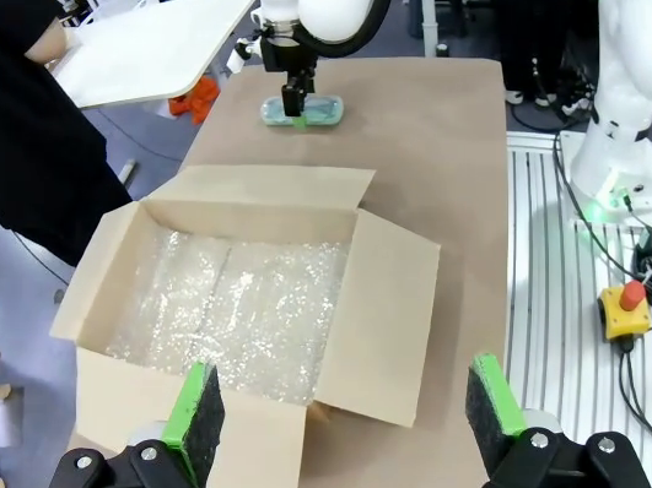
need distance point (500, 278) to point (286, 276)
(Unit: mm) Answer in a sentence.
A string stretched from point (500, 278) to point (286, 276) would measure 301 millimetres.

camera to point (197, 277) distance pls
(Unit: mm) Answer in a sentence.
Relative to the camera, point (197, 277) sits at a depth of 665 millimetres.

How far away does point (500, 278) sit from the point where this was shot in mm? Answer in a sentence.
From the look of it, point (500, 278) is 575 millimetres from the camera.

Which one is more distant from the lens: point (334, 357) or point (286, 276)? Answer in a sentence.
Ranking point (334, 357) and point (286, 276) by depth, the farther comes out as point (286, 276).

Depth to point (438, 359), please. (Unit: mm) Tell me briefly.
The z-distance from the camera to point (438, 359) is 537 millimetres.

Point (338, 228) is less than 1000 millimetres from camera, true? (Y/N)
Y.

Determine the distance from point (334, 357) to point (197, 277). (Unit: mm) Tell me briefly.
The estimated distance from point (197, 277) to point (334, 357) is 301 millimetres.

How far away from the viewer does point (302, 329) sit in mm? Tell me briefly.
The distance from the camera to point (302, 329) is 587 millimetres.

